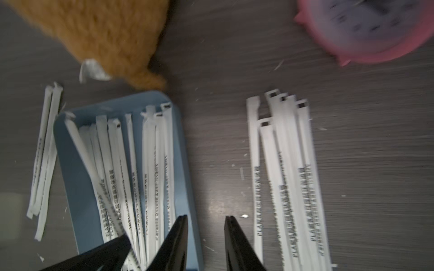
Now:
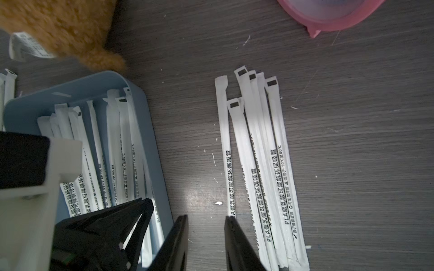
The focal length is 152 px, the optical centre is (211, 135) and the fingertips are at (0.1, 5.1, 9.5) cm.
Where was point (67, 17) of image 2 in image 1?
[129, 47]
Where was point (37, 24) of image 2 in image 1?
[105, 54]
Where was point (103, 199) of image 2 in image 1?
[134, 205]
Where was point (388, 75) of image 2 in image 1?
[417, 102]
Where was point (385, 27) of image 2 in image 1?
[416, 58]
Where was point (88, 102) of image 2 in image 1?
[126, 115]
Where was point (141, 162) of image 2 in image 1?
[172, 172]
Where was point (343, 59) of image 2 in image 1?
[372, 86]
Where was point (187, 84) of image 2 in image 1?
[220, 103]
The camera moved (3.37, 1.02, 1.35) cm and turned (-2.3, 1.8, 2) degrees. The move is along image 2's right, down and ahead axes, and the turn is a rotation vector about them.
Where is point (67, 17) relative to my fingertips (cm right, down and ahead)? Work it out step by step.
Same point in image 1: (129, 47)
Lens distortion: small
Corrected for the turn = (129, 47) rotated by (2.3, -1.8, -2) degrees = (117, 40)
Shift in x = 117 - 67 = 50 px
Pixels from centre = 117 - 211 = -94 px
Depth = (focal length × move right - pixels from centre × move ahead) / shift = (152 × 3.37 - (-94) × 1.35) / 50 = (512.24 - (-126.9)) / 50 = 639.14 / 50 = 12.8 cm
Right of the camera ≈ -12.1 cm
Down from the camera ≈ -9.4 cm
From the fingertips = (right, down, depth) - fingertips = (-12.1, -9.4, 12.8) - (0.1, 5.1, 9.5) = (-12.2, -14.5, 3.3) cm
Would closing now pinch that exact spot? no
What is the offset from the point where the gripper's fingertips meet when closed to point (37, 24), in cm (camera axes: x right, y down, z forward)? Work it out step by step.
Same point in image 1: (105, 54)
Lens distortion: small
Corrected for the turn = (105, 54) rotated by (2.3, -1.8, -2) degrees = (92, 48)
Shift in x = 92 - 37 = 55 px
Pixels from centre = 92 - 211 = -119 px
Depth = (focal length × move right - pixels from centre × move ahead) / shift = (152 × 3.37 - (-119) × 1.35) / 55 = (512.24 - (-160.65)) / 55 = 672.89 / 55 = 12.2 cm
Right of the camera ≈ -14.0 cm
Down from the camera ≈ -8.4 cm
From the fingertips = (right, down, depth) - fingertips = (-14.0, -8.4, 12.2) - (0.1, 5.1, 9.5) = (-14.1, -13.5, 2.7) cm
Would closing now pinch that exact spot? no
